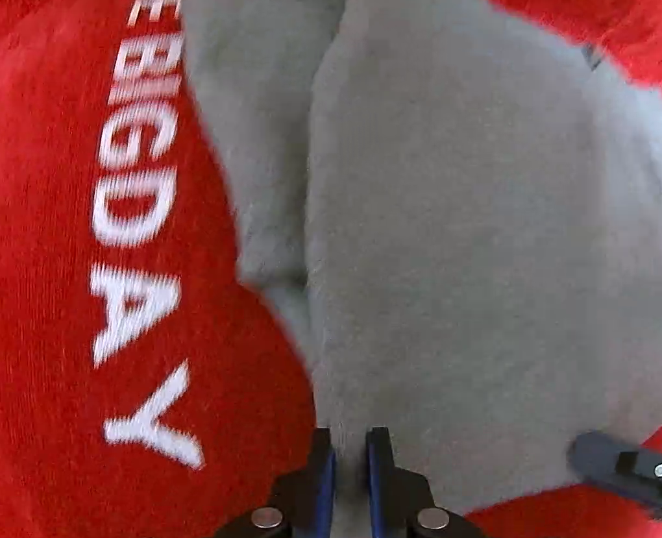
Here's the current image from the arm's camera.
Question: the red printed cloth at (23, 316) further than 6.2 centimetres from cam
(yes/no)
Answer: Yes

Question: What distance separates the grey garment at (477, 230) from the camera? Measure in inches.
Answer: ~6.0 inches

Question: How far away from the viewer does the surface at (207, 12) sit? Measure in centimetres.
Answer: ~16.4 centimetres

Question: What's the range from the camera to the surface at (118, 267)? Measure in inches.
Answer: ~5.2 inches

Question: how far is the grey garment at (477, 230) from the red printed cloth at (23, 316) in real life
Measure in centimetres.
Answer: ~18.3 centimetres

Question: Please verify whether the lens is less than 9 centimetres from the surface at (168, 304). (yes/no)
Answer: No

